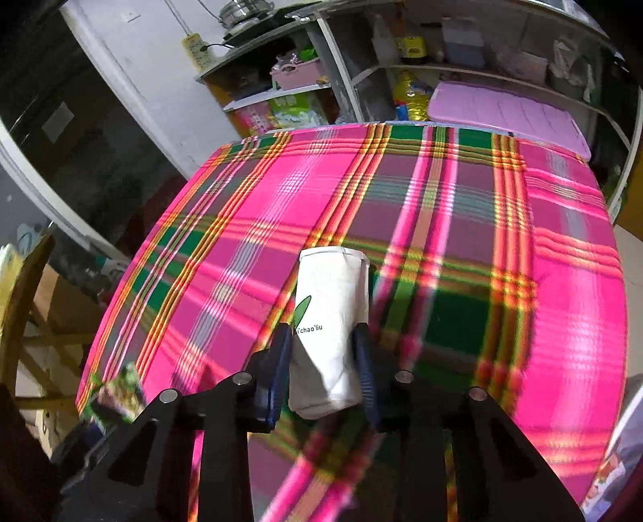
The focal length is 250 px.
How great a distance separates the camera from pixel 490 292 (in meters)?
0.126

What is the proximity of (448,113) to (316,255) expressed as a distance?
700 mm

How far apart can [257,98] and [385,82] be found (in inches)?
23.37

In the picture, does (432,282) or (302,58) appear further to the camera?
(302,58)

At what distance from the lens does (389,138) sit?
237 mm

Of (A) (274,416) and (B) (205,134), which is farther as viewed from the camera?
(B) (205,134)

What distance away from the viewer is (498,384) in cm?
9.9

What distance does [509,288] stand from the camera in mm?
121

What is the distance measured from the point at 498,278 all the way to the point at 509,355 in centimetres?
5.0

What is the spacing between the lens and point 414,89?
2.589ft

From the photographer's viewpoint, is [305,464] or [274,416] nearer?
[274,416]

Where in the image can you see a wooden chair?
[23, 288]

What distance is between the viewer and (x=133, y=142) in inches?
75.47

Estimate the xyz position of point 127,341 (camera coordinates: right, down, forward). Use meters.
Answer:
(-0.242, 0.089, 0.231)

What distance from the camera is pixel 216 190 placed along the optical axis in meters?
0.318

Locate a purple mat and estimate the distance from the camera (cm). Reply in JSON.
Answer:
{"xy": [502, 108], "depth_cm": 47.8}

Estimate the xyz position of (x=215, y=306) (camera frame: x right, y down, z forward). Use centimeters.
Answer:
(-9.2, 3.2, 20.2)

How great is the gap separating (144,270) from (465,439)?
383 millimetres

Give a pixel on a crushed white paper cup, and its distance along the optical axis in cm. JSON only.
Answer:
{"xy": [330, 320], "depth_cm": 11.6}

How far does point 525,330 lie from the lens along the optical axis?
0.345 ft
